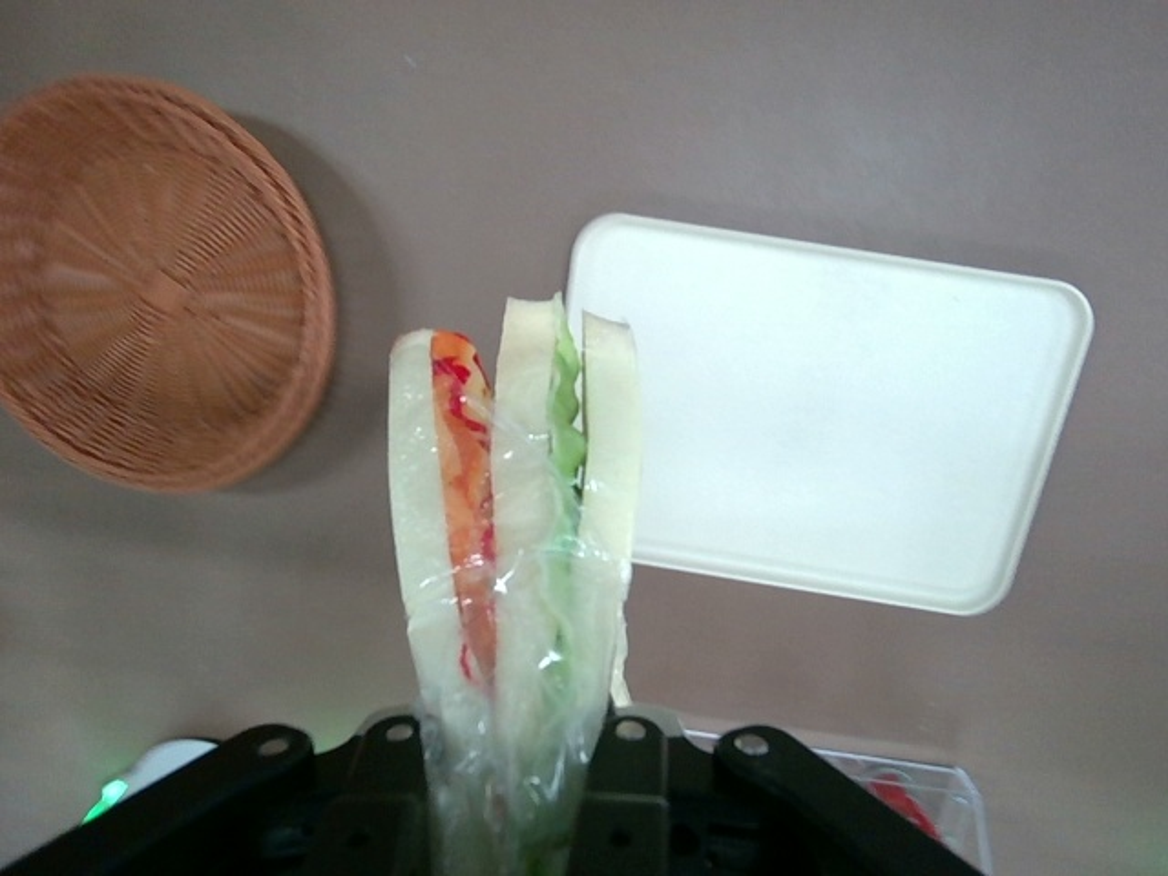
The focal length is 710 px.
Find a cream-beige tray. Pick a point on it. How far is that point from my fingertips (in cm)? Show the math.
Where the fingertips would meet: at (536, 674), depth ~ 16.3 cm
Cream-beige tray: at (858, 420), depth ~ 54.4 cm
Forward = object depth - fingertip depth = 54.4 - 16.3 = 38.1 cm
Right of the fingertips ~ 22.0 cm
Down from the fingertips ~ -7.3 cm
Total distance = sqrt(forward**2 + right**2 + down**2) = sqrt(38.1**2 + 22.0**2 + (-7.3)**2) = 44.6 cm
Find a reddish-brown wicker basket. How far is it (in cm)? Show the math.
Position in the image: (148, 274)
Edges: (168, 84), (168, 490)
Apparent size = 490 - 84 = 406 px
Real size ~ 28.7 cm
Depth = focal length * real size / apparent size = 710 * 28.7 / 406 = 50.2 cm
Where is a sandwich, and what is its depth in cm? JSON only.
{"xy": [513, 550], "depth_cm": 14.0}
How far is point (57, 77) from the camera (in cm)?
52.8
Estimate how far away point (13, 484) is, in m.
0.618
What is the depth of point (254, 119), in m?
0.524
